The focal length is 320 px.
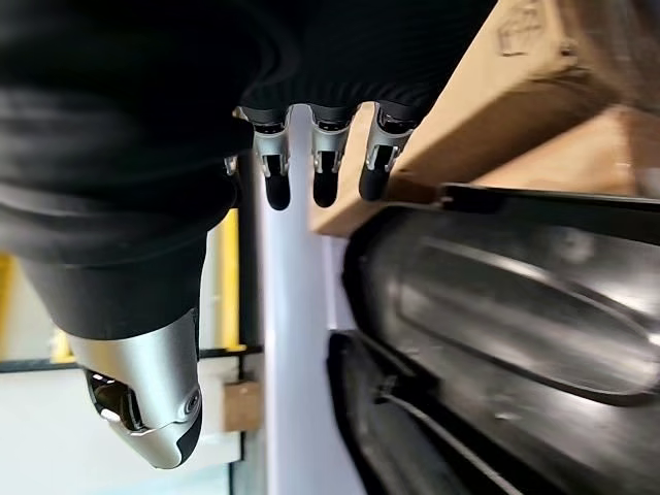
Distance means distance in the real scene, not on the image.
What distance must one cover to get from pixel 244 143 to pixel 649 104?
0.827 feet

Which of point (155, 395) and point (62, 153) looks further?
point (155, 395)

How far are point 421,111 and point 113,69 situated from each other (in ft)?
0.277

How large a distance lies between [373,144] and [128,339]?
122 millimetres

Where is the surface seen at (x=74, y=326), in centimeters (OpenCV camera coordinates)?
(-4.7, 1.2, 6.4)

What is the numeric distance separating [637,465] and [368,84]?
0.184m

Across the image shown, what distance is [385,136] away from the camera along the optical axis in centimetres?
13.5

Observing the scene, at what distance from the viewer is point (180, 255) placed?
0.063 meters

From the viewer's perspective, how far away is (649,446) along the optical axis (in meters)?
0.129

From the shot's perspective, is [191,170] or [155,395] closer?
[191,170]

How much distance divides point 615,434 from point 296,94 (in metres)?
0.187

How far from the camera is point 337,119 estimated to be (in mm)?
131

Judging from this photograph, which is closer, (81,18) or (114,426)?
(81,18)

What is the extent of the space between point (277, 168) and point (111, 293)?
0.116m

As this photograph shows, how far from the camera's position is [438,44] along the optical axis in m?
0.071

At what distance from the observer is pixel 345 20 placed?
2.36 inches

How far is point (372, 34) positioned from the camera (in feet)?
0.213

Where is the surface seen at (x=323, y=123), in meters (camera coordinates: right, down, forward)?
(0.004, -0.059, 0.136)

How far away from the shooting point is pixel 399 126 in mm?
126

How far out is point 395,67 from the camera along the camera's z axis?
0.075m

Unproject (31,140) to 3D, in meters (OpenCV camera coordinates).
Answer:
(-0.038, -0.016, 0.043)
